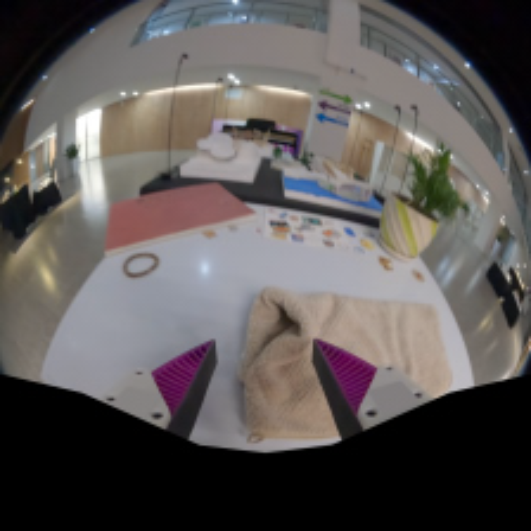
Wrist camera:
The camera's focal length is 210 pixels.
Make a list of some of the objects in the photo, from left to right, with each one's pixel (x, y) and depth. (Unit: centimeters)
pink book: [133, 224], 40.9 cm
black chair: [254, 124], 315.0 cm
beige towel: [285, 399], 19.0 cm
sticker sheet: [318, 231], 52.3 cm
directional sign: [325, 105], 249.5 cm
striped plant pot: [404, 233], 42.9 cm
green potted plant: [406, 226], 41.6 cm

